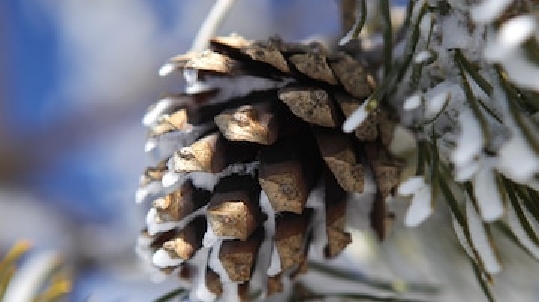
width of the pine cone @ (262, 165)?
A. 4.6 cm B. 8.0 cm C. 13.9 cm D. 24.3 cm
A
